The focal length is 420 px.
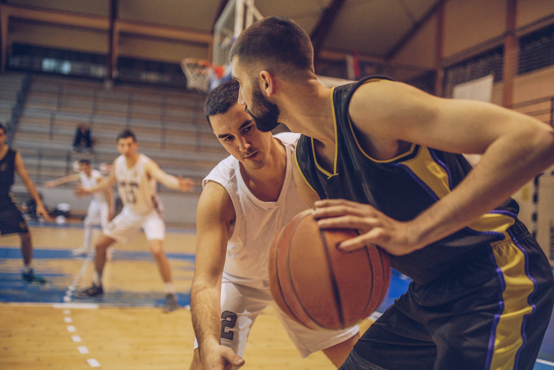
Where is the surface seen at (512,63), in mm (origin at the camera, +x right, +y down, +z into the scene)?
(6939, -3577, 12414)

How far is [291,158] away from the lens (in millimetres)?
2080

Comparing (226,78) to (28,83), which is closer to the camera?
(226,78)

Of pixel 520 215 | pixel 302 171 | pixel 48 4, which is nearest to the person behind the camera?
pixel 302 171

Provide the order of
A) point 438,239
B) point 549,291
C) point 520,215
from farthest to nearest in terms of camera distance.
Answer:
point 520,215 → point 549,291 → point 438,239

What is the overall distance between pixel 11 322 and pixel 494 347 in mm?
4460

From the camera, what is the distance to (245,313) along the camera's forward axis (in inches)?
97.3

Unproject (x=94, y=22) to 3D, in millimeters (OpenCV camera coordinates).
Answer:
(-6773, -6037, 15664)

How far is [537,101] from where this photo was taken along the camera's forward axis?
10188 mm

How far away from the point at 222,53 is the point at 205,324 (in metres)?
10.2

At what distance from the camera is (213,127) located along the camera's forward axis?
2299 mm

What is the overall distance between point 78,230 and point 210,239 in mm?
10791

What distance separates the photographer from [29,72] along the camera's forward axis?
1612cm

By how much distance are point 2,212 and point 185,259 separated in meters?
3.70

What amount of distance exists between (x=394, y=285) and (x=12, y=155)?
5509mm

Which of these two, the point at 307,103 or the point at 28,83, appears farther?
the point at 28,83

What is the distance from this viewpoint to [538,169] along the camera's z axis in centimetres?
110

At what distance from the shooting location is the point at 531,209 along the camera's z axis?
24.4 feet

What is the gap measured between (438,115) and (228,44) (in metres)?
9.38

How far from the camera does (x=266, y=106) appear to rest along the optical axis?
63.7 inches

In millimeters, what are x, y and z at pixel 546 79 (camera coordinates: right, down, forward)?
(7069, -2765, 11047)

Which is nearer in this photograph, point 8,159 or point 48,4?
point 8,159

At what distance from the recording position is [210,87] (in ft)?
33.8
